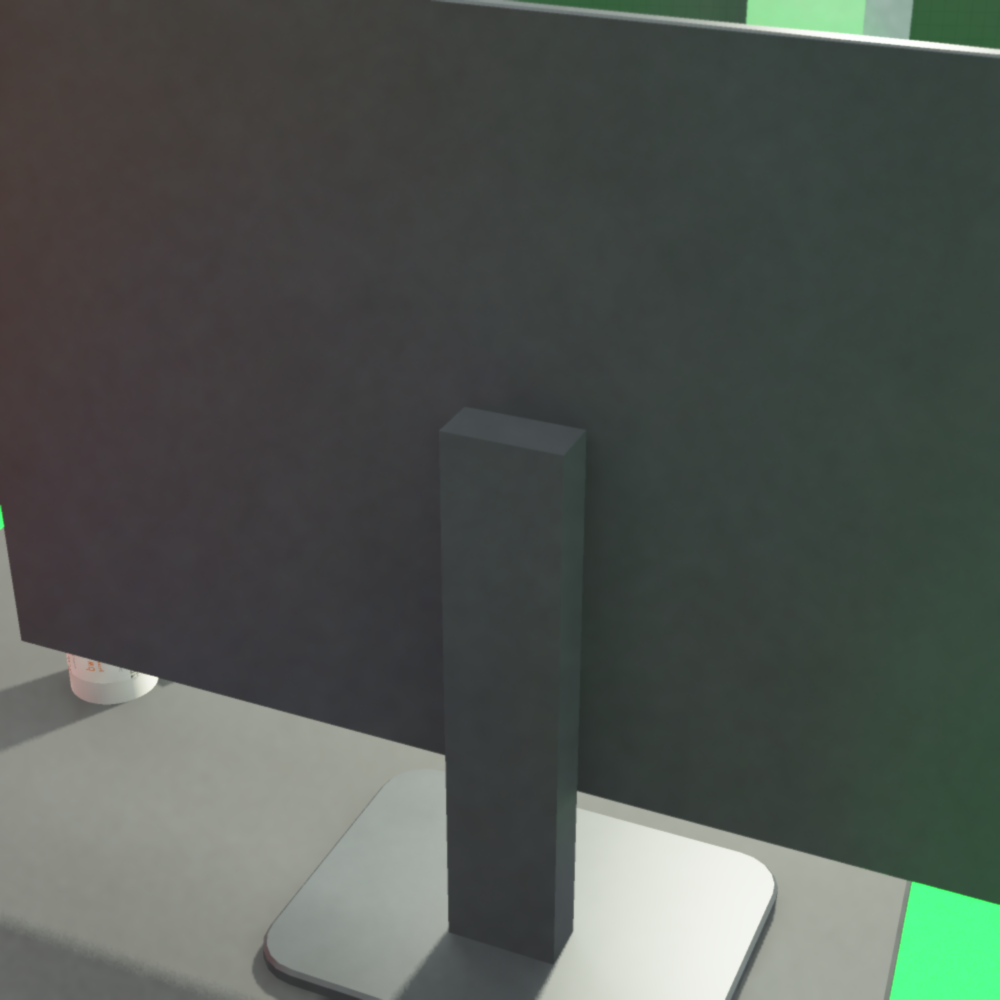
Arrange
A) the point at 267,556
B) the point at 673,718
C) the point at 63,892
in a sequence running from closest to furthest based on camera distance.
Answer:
the point at 673,718, the point at 267,556, the point at 63,892

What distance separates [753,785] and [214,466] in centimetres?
28.4

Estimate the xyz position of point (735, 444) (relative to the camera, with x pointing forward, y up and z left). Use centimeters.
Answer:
(69.3, 2.2, -9.3)

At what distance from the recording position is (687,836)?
0.924m

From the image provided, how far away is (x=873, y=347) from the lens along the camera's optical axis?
0.651 metres

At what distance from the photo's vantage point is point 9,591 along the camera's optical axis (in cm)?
114.1

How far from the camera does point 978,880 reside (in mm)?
738

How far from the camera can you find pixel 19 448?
0.857 metres

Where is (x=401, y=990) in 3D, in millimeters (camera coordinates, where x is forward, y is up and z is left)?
(811, -227, 46)

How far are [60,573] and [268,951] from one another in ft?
0.709

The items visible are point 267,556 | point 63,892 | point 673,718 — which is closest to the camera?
point 673,718

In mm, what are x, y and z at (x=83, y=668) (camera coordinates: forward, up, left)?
(1020, -98, 243)

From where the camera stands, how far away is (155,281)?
77.6cm

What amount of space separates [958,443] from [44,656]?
62.7 centimetres

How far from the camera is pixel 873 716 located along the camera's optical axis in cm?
72.3

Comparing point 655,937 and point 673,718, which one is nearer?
point 673,718

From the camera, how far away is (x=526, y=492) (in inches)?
28.04

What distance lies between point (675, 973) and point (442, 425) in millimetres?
285

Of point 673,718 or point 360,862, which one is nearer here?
point 673,718

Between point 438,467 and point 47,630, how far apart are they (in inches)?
10.57

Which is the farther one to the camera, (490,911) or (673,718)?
(490,911)

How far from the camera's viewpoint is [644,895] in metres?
0.868

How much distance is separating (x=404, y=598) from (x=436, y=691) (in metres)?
0.050
